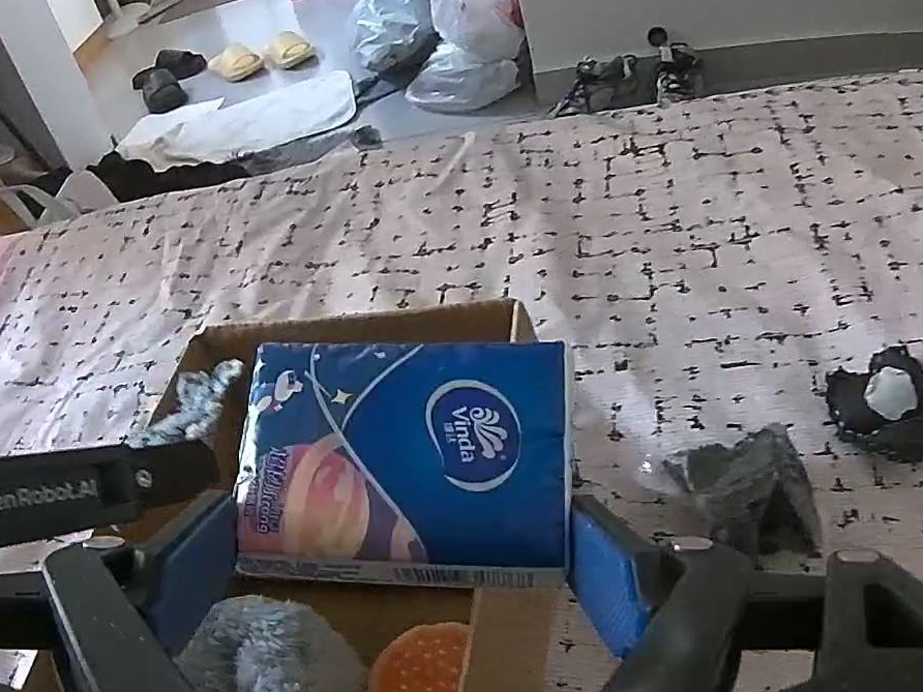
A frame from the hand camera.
Grasp planning: width of the blue Vinda tissue pack near (386, 462)? No need to be exact. Don't use digits.
Answer:
six centimetres
i need the depth for the cardboard box near (507, 622)
No need to be exact. Don't use digits.
Answer:
twenty-two centimetres
